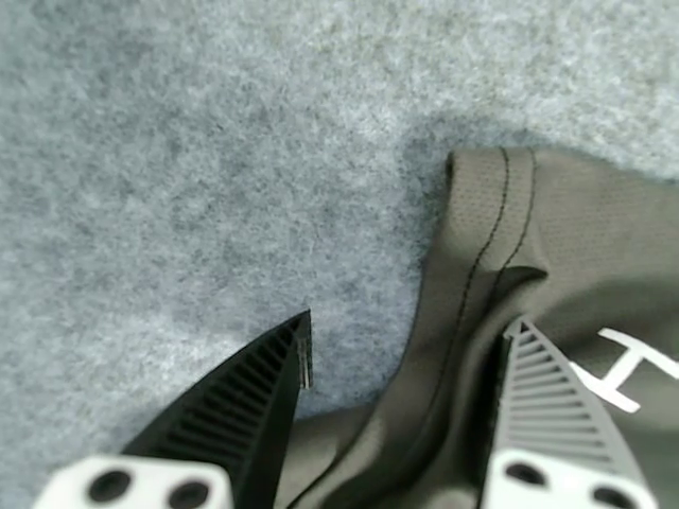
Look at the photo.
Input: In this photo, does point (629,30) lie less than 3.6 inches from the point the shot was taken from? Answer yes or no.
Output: No.
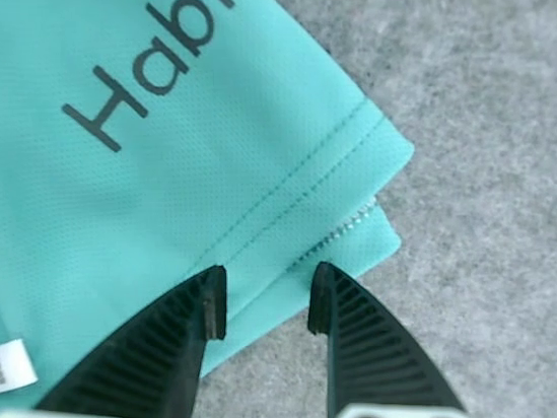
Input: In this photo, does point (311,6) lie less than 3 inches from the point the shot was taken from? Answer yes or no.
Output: No.
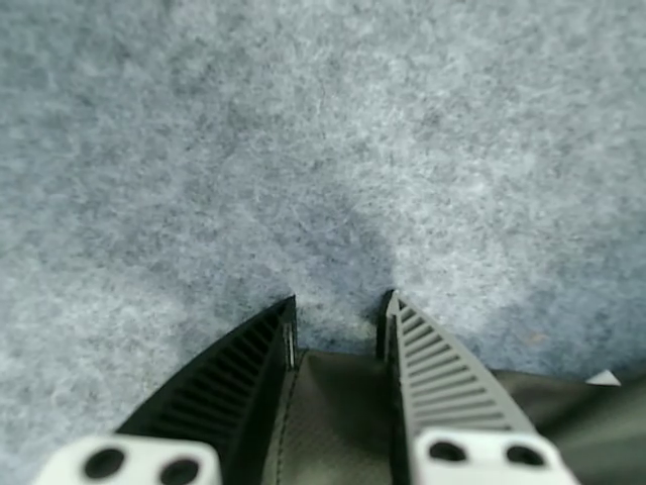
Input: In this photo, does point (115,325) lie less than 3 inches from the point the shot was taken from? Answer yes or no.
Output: No.
